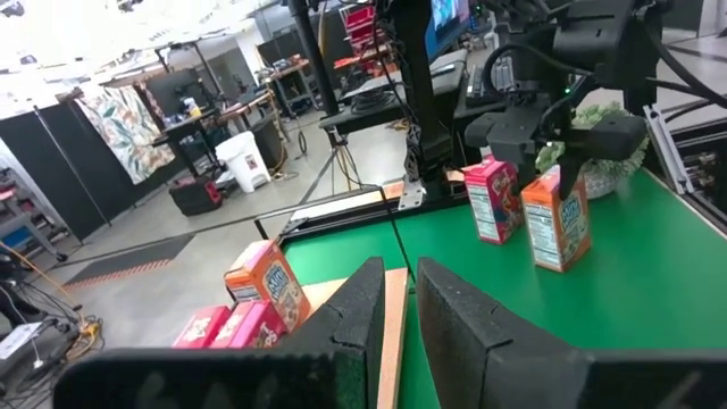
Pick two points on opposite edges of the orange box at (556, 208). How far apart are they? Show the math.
True span ≈ 13.4 cm
Edge pixels: (549, 169), (568, 267)
Span in pixels = √((568 - 549)² + (267 - 169)²) = 100 px
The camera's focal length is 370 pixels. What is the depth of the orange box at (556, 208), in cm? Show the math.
Distance = focal length · true span / span in pixels = 370 · 13.4 / 100 = 49.6 cm
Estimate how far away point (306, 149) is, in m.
5.158
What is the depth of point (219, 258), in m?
3.098
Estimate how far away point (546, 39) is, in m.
0.362
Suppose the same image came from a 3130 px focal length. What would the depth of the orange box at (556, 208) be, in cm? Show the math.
Distance = focal length · true span / span in pixels = 3130 · 13.4 / 100 = 419.4 cm
